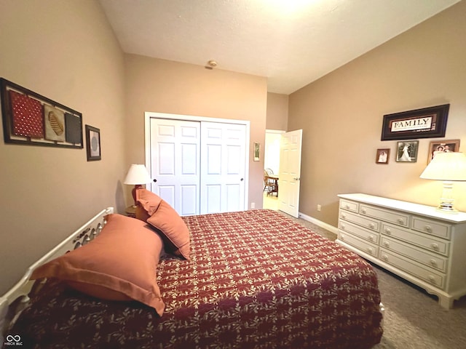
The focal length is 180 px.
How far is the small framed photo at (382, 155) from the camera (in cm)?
254.3
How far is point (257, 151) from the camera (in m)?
3.665
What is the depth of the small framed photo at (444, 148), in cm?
196.4
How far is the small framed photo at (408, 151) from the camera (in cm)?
227.3
